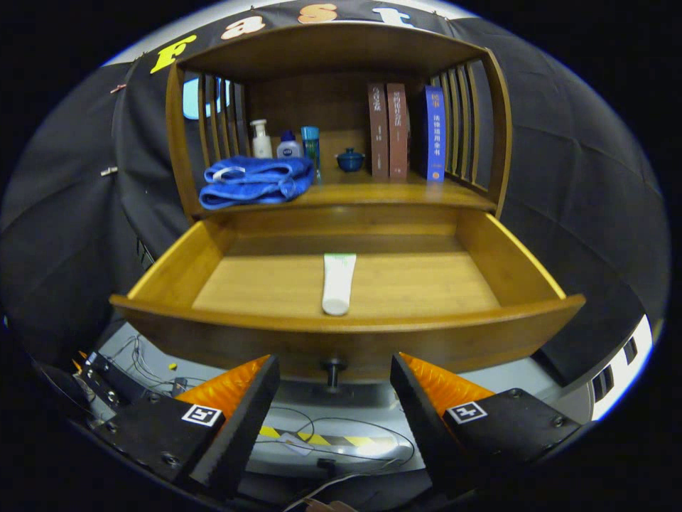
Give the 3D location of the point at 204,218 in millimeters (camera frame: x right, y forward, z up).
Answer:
(-244, 365, 80)

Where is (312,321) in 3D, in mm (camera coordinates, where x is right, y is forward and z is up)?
(-20, 155, -52)

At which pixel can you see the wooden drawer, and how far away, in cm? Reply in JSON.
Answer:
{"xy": [519, 267], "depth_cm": 24.7}

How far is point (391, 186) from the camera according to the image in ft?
1.36

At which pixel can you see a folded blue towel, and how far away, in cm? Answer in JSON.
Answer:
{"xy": [256, 181], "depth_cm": 33.7}

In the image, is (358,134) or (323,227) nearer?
(323,227)

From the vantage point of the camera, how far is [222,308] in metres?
0.31

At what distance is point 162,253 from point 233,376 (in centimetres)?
141.3

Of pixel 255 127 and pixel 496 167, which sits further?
pixel 255 127

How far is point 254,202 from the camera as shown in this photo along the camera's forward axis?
1.121 feet

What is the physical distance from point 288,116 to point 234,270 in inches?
19.93

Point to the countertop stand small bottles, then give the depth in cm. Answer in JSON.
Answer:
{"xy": [285, 142], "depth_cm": 49.3}

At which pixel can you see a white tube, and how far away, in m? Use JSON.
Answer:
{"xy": [338, 283], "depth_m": 0.349}

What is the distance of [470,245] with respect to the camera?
1.300 feet

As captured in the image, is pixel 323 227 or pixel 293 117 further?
pixel 293 117

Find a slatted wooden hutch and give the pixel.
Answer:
(331, 50)

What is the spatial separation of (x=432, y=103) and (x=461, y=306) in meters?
0.45

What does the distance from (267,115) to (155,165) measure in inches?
31.49

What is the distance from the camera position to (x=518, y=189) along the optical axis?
2.245ft

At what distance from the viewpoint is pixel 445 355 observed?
170 mm

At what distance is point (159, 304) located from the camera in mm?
167

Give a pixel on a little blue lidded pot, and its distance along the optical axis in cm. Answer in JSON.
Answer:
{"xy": [350, 160], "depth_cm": 50.5}

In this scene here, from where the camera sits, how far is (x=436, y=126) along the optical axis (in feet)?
1.27
